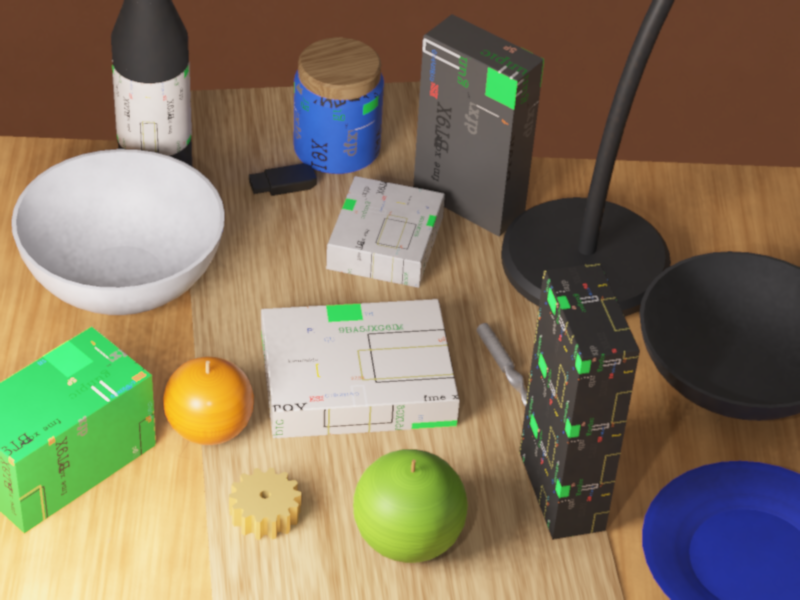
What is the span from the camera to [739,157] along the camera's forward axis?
293.8cm

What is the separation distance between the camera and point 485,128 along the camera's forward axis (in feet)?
5.042

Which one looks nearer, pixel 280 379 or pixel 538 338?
pixel 538 338

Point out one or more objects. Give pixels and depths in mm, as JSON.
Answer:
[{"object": "box", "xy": [385, 231], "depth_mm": 1557}, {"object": "plug", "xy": [283, 179], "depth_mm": 1619}]

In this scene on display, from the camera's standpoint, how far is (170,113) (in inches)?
61.45

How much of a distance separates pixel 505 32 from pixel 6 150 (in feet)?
5.221

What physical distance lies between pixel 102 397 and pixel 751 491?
1.516 ft

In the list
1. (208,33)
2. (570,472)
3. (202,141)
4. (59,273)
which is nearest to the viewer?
(570,472)

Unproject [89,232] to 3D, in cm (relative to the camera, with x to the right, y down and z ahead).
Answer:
(-24.5, -5.3, 156.3)

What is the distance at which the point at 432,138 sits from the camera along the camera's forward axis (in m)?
1.582

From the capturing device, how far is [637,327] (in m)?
1.535

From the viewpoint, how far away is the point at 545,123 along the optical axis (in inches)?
117.05

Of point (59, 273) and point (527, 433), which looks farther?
point (59, 273)

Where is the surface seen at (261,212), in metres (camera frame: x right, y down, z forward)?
(-0.112, -0.071, 1.606)

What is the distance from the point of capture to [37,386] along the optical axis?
135.8 cm

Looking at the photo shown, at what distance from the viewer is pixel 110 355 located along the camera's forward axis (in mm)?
1382

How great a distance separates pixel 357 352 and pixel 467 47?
252 mm

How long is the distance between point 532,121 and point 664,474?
30.3 cm
